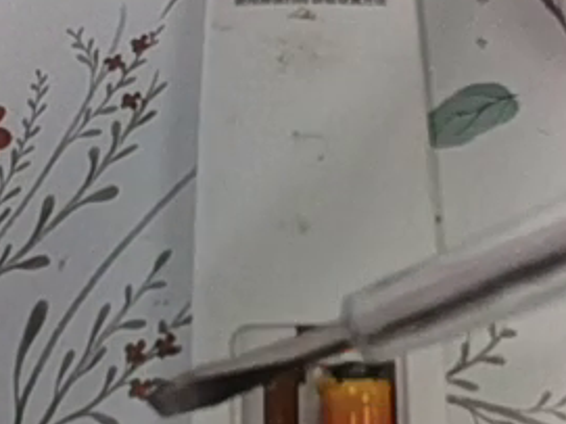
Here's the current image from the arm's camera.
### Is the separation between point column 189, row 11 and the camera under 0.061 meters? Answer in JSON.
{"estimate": false}

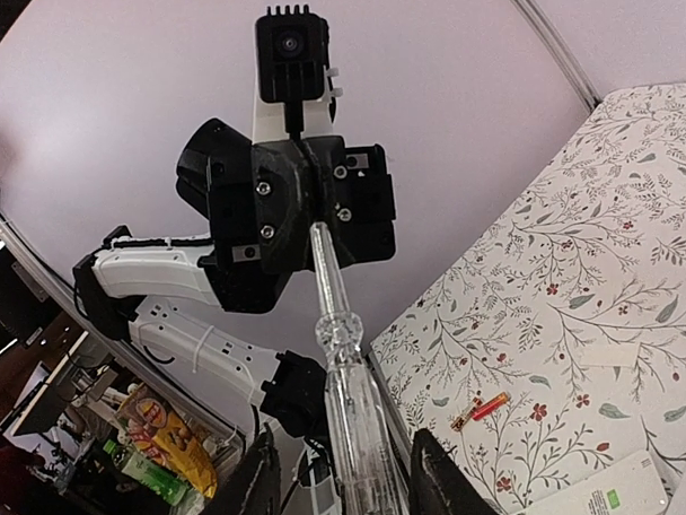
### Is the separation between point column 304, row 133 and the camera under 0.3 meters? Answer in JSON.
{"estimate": true}

